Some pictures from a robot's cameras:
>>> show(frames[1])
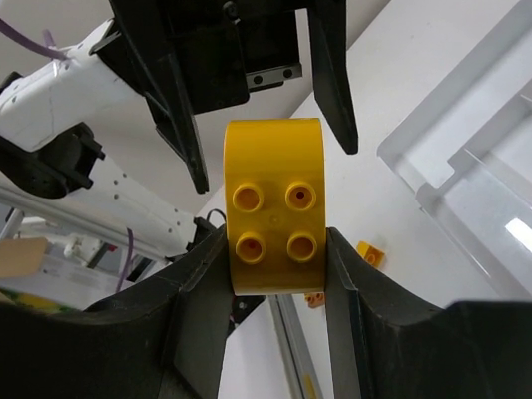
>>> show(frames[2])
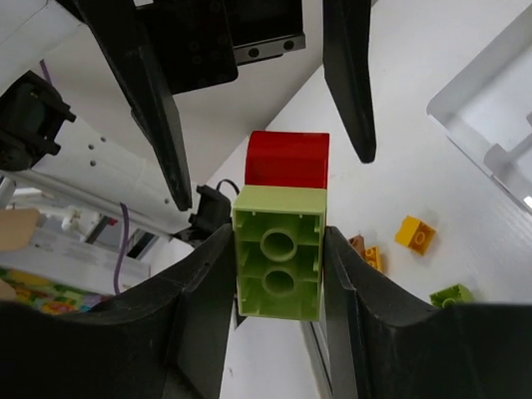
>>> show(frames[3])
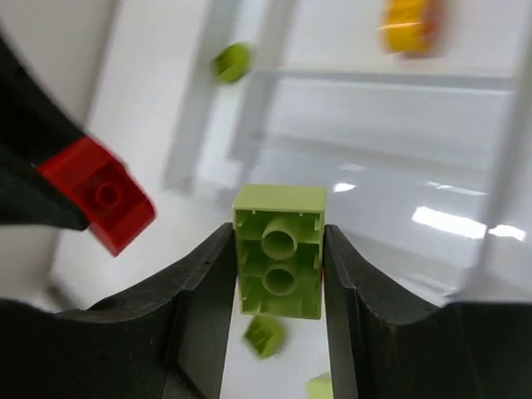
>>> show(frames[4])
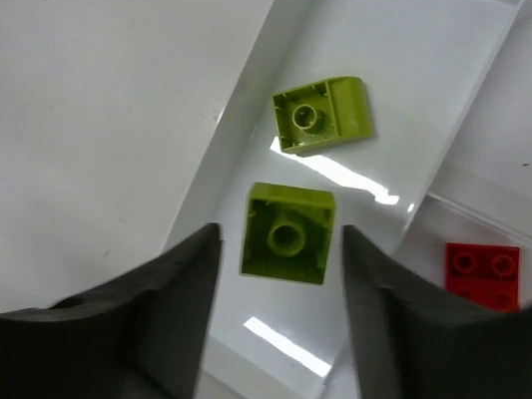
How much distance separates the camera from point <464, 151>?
roughly 191 millimetres

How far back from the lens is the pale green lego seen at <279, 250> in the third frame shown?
roughly 138 millimetres

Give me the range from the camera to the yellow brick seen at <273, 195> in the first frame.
roughly 122 millimetres

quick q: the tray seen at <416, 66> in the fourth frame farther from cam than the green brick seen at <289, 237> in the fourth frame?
yes

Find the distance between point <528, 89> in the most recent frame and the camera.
roughly 180 millimetres

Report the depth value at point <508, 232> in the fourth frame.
roughly 185 millimetres

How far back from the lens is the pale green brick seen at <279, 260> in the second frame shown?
roughly 138 millimetres

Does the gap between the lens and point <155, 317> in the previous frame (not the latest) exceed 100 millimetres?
no

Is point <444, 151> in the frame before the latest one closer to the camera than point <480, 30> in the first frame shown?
yes

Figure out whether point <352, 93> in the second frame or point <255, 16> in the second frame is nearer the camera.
point <352, 93> in the second frame

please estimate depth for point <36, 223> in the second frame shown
roughly 818 millimetres

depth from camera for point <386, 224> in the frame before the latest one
roughly 334 millimetres

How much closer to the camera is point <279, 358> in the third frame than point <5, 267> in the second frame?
348 millimetres

